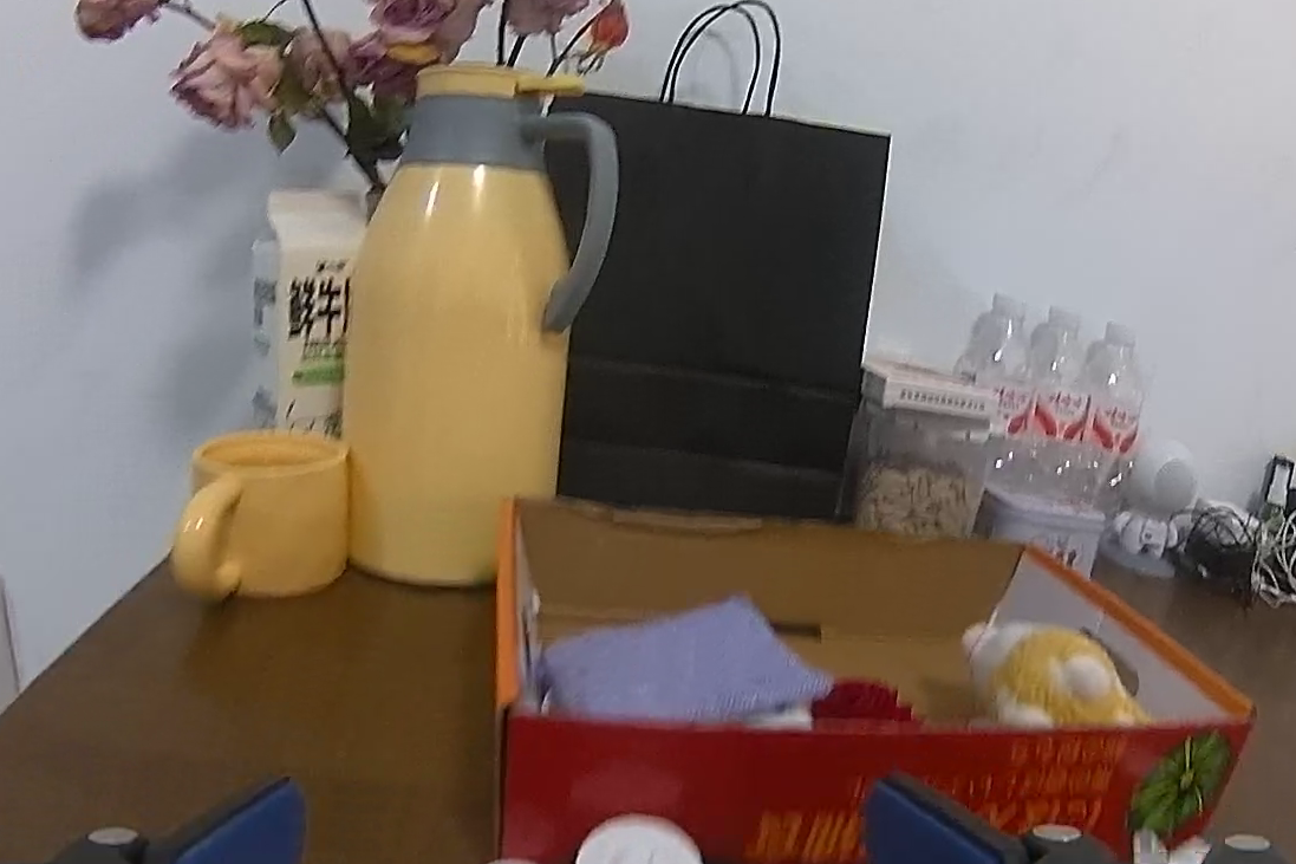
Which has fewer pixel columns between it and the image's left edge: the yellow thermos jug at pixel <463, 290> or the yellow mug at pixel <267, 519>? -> The yellow mug.
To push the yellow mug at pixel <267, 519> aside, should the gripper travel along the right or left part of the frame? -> Left.
